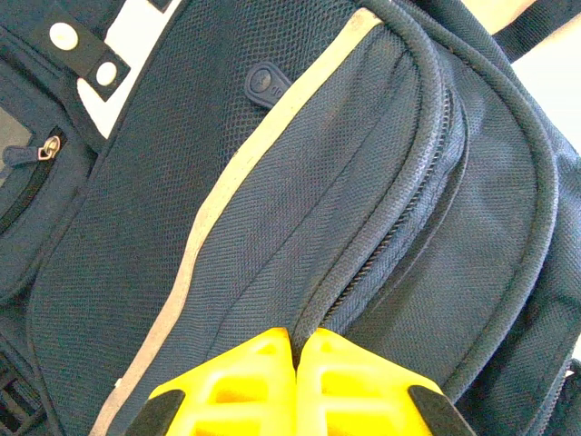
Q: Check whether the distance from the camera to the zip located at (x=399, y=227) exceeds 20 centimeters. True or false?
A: false
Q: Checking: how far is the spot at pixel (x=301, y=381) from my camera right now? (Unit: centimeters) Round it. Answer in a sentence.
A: I'd estimate 7 centimeters.
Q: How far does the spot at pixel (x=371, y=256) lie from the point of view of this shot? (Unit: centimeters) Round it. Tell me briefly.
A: 10 centimeters, roughly.
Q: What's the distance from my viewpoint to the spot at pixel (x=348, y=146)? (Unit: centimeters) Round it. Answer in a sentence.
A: Its depth is about 12 centimeters.
